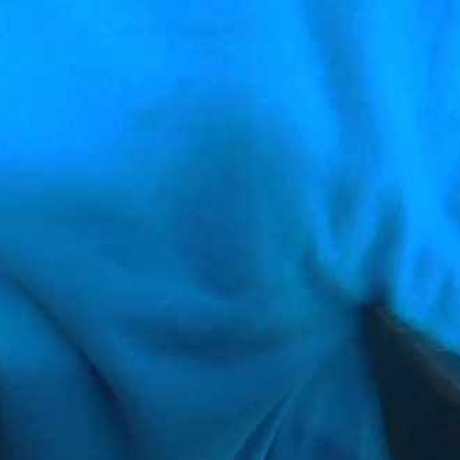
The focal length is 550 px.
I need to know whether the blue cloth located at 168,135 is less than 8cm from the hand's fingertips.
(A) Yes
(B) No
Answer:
A
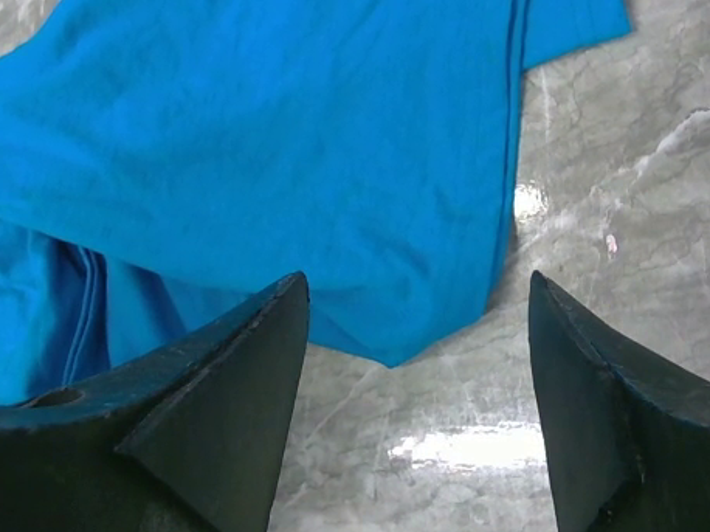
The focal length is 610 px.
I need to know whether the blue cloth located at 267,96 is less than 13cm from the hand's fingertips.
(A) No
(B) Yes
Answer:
A
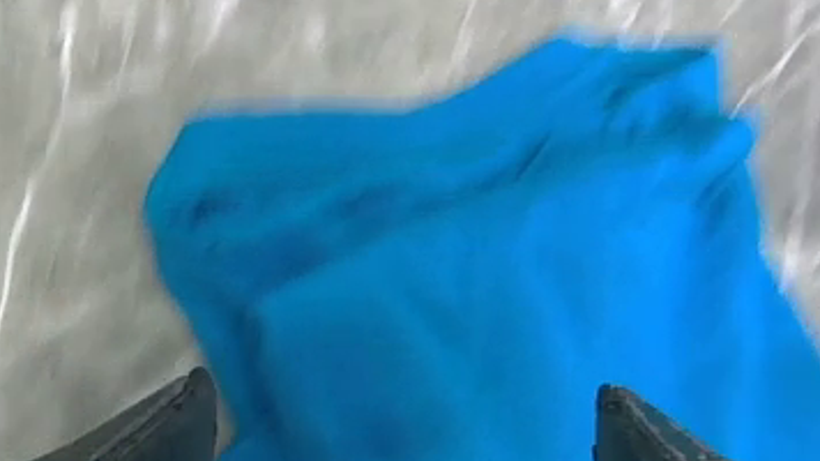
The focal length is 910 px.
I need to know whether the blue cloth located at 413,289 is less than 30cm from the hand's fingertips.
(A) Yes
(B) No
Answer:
A
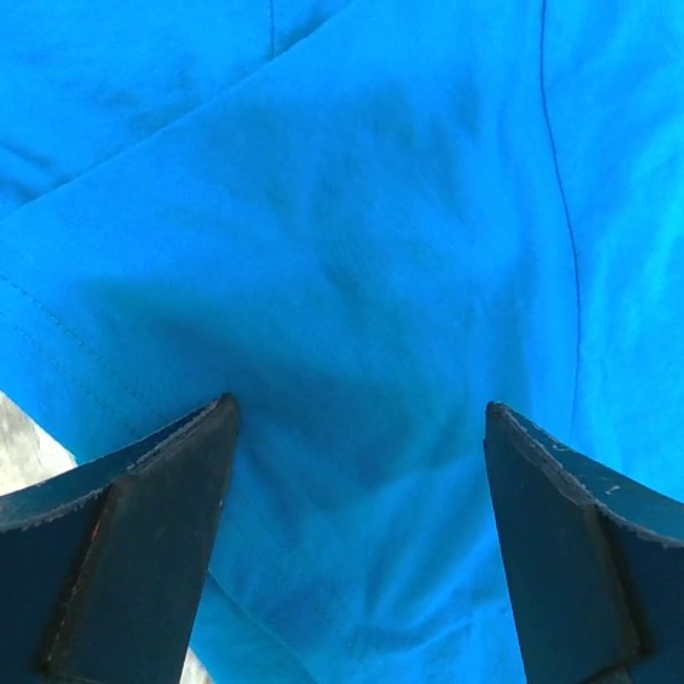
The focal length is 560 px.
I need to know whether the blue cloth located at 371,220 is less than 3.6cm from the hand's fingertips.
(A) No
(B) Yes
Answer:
A
